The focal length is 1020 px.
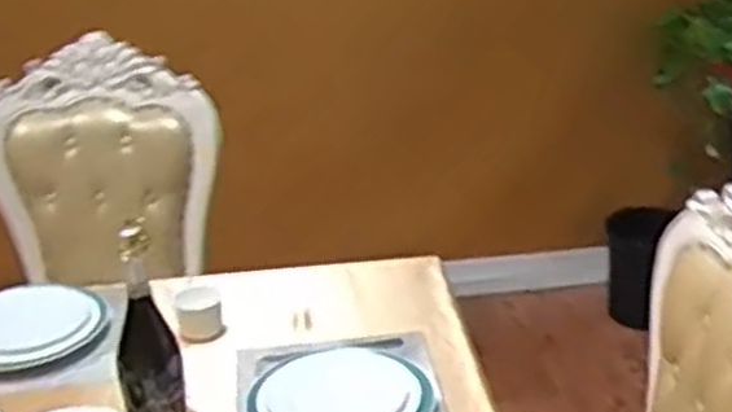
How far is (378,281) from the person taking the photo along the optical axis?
6.358 ft

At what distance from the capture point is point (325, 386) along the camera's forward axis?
1557 millimetres

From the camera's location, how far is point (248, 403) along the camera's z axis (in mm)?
1464

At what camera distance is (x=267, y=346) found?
172.2 centimetres

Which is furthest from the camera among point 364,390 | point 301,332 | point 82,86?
point 82,86

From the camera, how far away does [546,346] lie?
2.857 m

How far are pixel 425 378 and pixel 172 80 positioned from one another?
1.000 metres

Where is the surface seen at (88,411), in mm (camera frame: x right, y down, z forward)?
(-393, 291, 1451)

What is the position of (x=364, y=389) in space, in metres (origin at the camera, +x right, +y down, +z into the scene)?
(-0.002, 0.274, 1.522)

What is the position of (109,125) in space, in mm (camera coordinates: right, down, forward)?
(-552, -174, 2216)

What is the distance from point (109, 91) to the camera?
215.9 cm

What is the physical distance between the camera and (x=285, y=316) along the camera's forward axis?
172.0 centimetres

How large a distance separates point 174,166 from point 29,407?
2.572 ft

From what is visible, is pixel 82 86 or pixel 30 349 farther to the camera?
pixel 82 86

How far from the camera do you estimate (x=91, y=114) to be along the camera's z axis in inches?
86.12

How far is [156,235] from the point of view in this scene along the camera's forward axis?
7.485 ft

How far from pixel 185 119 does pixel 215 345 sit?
28.11 inches

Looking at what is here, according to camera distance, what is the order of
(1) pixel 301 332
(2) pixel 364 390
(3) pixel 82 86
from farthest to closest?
(3) pixel 82 86, (1) pixel 301 332, (2) pixel 364 390

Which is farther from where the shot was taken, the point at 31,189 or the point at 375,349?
the point at 31,189

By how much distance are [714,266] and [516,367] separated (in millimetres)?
1135

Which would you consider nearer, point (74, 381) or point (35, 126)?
point (74, 381)

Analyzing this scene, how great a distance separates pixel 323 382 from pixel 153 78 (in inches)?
35.55

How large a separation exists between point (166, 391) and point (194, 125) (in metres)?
0.911
